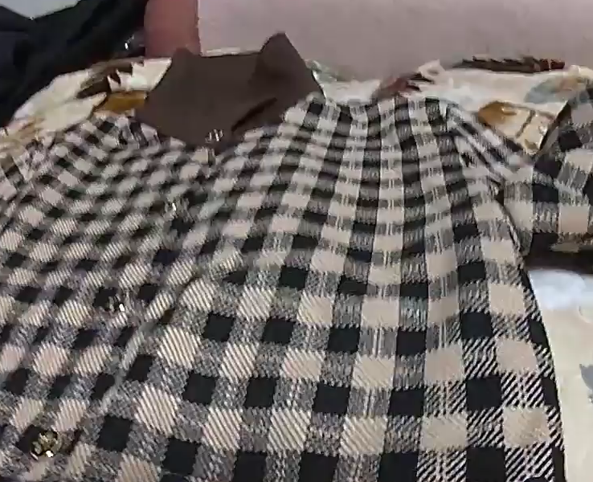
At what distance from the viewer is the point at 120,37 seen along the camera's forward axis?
1.983 ft

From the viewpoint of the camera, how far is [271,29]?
1.833 ft

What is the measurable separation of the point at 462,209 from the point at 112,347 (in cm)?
17.6

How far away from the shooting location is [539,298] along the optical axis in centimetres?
22.8

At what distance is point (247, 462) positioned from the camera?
0.503 feet

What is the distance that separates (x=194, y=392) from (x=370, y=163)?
0.207 m

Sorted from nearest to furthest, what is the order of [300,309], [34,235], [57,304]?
[300,309] → [57,304] → [34,235]

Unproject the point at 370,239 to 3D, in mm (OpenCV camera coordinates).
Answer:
(37, -1, 247)

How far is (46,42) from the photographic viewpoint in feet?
1.801

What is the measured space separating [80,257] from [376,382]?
188 millimetres

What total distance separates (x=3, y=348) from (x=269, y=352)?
0.138 m

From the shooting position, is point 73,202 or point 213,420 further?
point 73,202

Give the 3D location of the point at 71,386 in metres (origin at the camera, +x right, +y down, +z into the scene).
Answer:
(-0.098, 0.057, 0.190)

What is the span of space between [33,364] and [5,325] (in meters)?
0.038

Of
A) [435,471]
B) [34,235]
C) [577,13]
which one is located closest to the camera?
[435,471]

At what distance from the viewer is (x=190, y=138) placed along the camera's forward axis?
0.386 metres

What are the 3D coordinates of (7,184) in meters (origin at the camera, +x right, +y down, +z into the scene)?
(-0.245, -0.060, 0.371)

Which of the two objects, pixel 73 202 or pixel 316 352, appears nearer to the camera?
pixel 316 352

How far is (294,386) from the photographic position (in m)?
0.173

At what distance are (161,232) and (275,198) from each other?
67mm

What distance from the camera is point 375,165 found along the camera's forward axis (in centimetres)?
32.6

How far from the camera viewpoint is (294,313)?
0.199 meters

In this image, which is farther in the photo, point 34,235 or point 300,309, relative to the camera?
point 34,235
